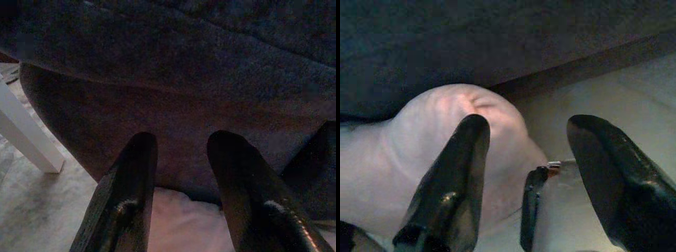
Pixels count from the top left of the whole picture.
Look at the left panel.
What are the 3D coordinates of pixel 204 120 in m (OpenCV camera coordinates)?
(0.023, -0.004, 0.139)

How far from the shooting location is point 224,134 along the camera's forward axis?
90 mm

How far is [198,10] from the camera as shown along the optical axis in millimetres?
60

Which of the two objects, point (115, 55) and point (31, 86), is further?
point (31, 86)

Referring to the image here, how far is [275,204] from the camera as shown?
0.182 feet

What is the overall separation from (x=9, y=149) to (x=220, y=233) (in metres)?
0.699

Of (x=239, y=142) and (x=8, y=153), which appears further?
(x=8, y=153)

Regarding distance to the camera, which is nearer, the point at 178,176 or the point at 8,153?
the point at 178,176

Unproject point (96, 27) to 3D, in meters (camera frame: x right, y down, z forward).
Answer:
(-0.023, -0.031, 0.065)

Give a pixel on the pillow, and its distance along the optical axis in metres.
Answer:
(183,223), 0.206 metres

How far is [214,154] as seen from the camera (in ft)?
0.302

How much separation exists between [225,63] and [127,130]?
0.335 ft

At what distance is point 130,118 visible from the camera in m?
0.142

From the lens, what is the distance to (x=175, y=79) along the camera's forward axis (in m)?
0.072

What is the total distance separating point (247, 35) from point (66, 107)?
121 mm

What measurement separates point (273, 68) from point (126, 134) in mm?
115

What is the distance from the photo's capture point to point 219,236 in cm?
20.9

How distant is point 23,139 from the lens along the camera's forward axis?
457mm
